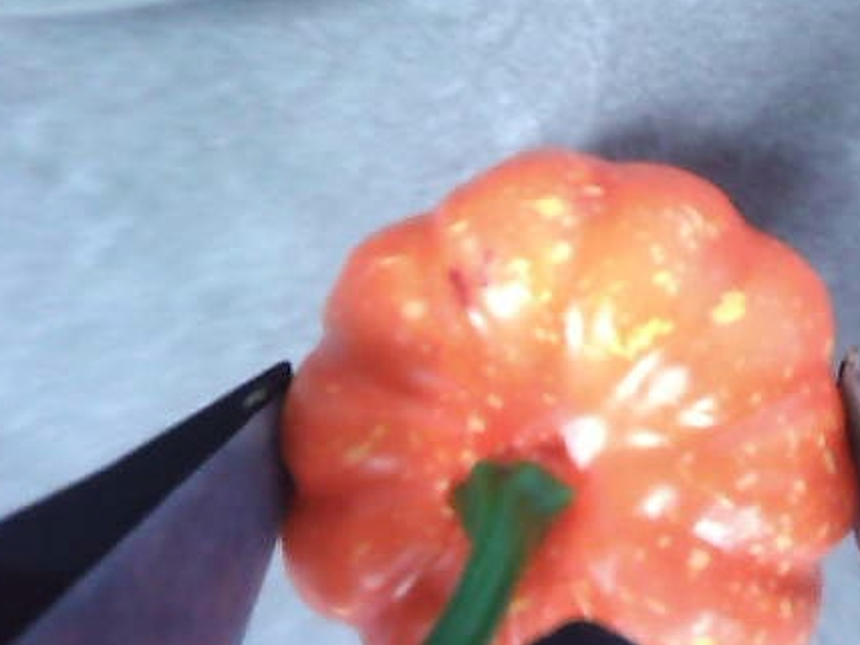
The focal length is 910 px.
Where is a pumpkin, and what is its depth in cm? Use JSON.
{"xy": [570, 396], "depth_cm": 10.5}
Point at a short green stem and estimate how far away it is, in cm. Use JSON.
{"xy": [480, 567], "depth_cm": 9.0}
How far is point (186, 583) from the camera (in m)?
0.10
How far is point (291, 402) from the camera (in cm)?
11.5
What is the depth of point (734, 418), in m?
0.11
